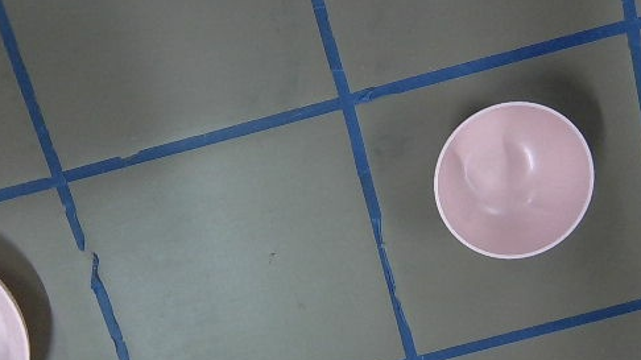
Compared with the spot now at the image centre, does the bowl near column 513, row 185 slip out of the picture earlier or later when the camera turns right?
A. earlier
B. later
B. later
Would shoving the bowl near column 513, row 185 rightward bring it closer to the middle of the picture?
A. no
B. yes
A. no
